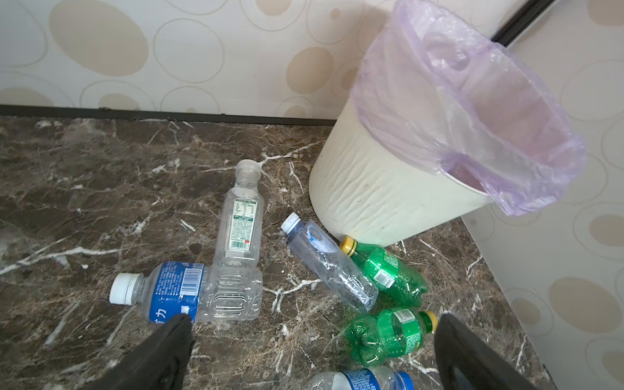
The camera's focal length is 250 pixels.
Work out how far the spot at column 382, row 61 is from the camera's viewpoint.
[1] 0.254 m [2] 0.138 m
1
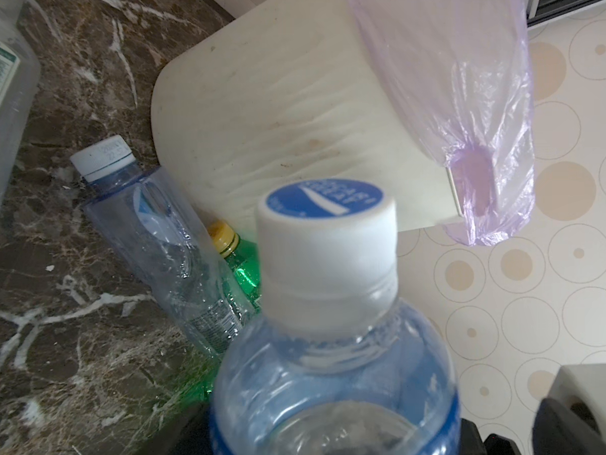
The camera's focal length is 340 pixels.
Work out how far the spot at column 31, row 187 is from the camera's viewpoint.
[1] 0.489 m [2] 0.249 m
2
